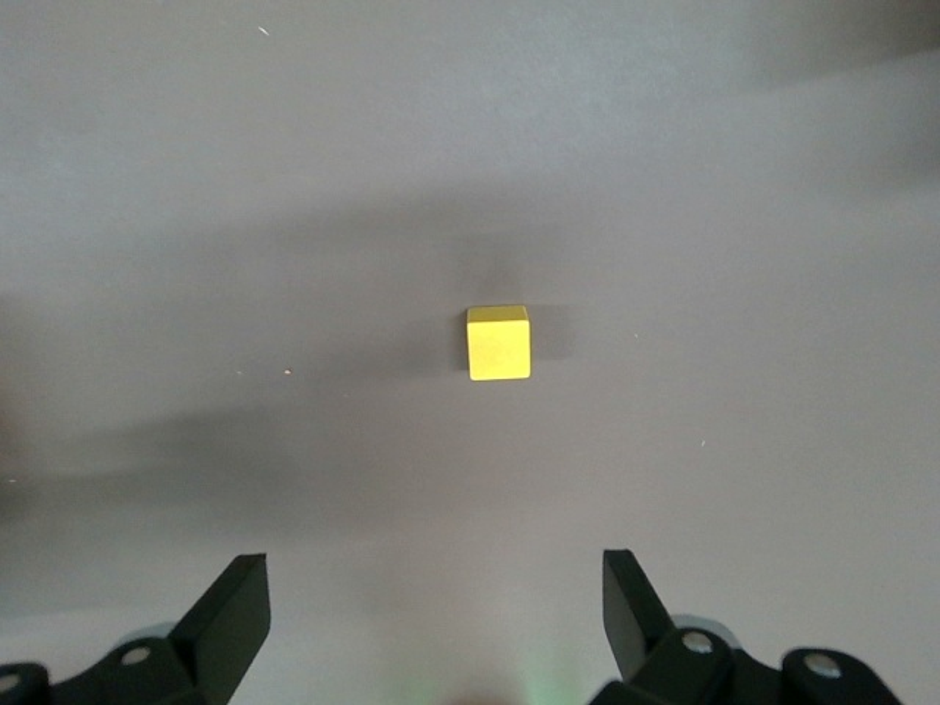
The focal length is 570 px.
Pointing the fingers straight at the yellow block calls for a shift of 3.2 centimeters right and 4.6 centimeters up.
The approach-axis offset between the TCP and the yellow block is 29.6 centimeters.
